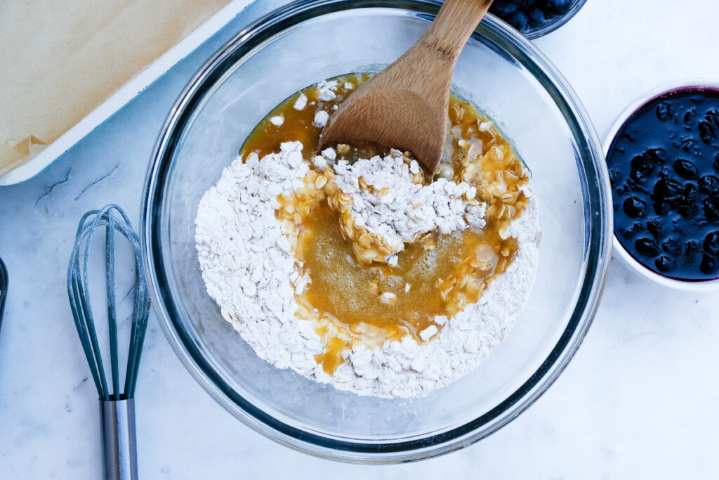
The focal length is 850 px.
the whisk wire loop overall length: 11.5 cm.
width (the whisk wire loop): 4.7 cm.
